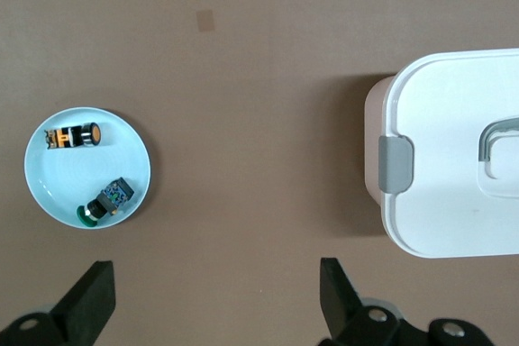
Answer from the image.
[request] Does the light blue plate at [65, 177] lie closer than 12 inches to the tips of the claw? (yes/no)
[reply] no
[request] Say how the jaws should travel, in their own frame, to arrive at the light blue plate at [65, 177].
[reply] 10.2 inches to the left, then 1.4 inches down, then 14.3 inches forward
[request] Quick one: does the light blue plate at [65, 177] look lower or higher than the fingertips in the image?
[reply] higher
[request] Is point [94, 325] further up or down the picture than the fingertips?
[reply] down
